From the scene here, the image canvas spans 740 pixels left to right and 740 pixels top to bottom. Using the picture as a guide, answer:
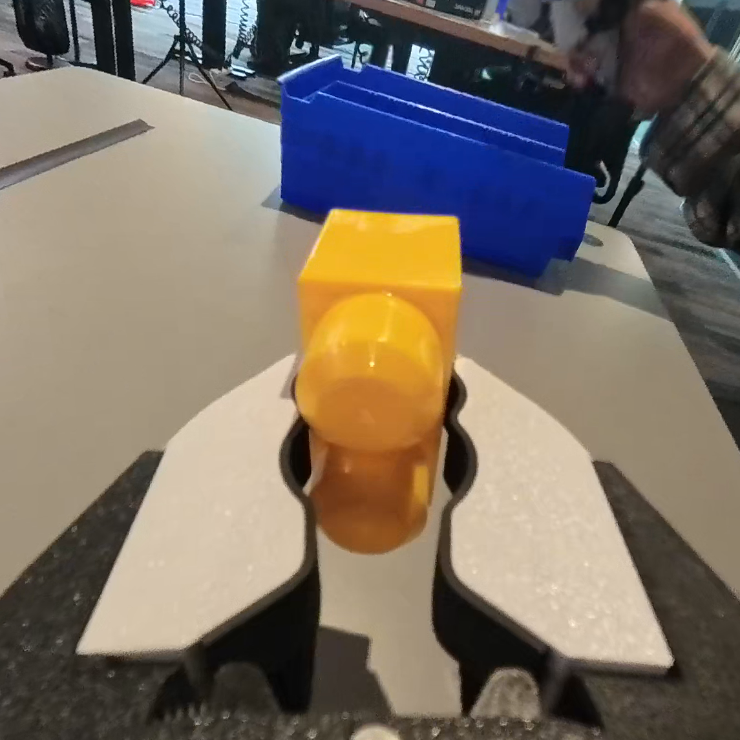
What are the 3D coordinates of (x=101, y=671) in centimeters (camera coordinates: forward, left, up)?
(5.9, 3.1, -3.5)

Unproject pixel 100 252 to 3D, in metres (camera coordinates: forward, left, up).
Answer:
(0.377, 0.190, 0.080)

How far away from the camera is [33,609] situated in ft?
0.213

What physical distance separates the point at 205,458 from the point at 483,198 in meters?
0.433

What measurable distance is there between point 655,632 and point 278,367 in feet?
0.282

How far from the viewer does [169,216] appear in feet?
1.451

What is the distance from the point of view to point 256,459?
9.1 centimetres

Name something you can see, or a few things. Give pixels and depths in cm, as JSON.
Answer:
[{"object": "two-stud orange block", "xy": [379, 319], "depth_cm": 9.2}]

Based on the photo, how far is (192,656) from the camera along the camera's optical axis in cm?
6.0

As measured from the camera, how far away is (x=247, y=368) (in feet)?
1.028

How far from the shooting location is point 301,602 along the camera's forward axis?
69mm

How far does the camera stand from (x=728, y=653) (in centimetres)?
6.0

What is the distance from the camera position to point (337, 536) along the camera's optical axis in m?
0.109
